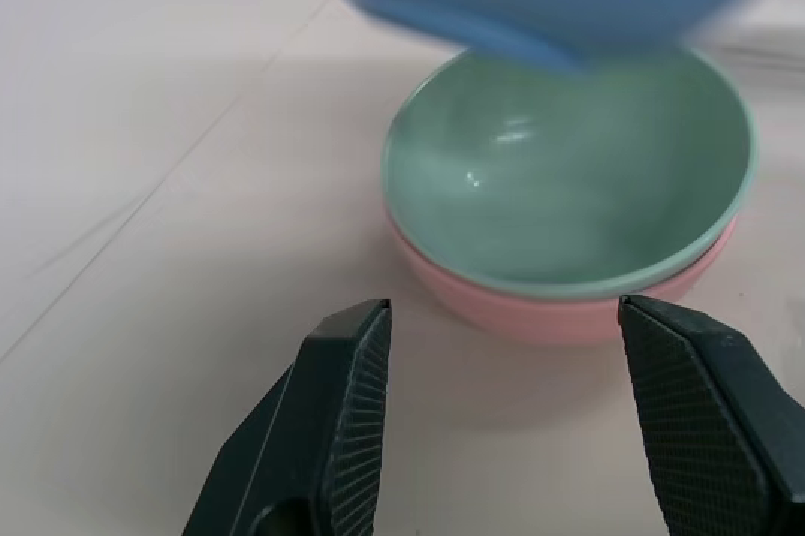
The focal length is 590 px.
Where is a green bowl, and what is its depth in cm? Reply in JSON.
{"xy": [546, 184], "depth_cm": 26.2}
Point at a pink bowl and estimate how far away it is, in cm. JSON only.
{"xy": [519, 319], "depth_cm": 18.7}
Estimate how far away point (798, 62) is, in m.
0.353
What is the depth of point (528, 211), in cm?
25.8
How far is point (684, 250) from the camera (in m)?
0.183
